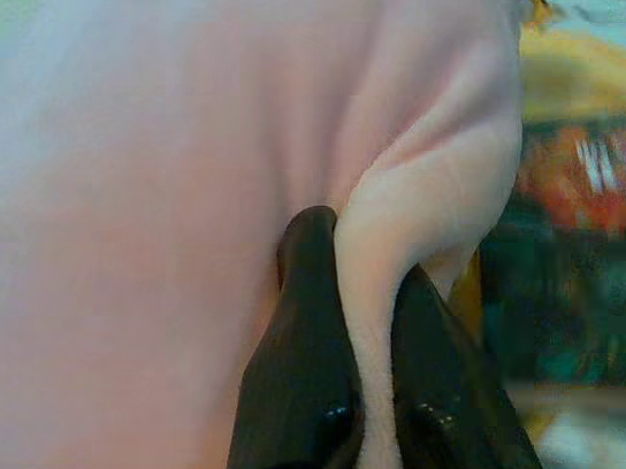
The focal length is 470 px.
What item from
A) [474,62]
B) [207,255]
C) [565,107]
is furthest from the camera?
[565,107]

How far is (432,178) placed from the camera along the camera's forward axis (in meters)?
0.097

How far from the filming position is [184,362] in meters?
0.082

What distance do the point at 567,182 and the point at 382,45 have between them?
152 millimetres

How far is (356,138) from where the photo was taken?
10.9cm

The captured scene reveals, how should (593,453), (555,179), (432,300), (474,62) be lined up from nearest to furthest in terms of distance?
(432,300)
(474,62)
(593,453)
(555,179)

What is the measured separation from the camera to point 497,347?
0.166m

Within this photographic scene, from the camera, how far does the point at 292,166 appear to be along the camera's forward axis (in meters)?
0.106

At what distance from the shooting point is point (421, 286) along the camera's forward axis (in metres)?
0.072

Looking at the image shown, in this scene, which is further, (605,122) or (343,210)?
(605,122)

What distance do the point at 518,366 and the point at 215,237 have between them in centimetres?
11.9

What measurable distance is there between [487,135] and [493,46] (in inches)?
1.13

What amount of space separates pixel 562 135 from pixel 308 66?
197 millimetres

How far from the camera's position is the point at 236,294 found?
9.0 centimetres

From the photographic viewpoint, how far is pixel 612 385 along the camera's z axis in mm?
149

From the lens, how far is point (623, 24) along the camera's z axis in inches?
14.48

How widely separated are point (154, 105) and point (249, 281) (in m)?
0.047

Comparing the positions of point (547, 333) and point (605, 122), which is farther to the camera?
point (605, 122)

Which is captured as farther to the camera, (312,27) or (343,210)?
(312,27)

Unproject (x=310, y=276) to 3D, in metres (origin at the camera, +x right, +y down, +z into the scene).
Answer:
(0.000, 0.006, 0.072)

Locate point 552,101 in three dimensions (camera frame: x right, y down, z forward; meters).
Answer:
(0.147, -0.081, 0.282)

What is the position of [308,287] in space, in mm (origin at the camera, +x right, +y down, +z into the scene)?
(-1, 8, 69)
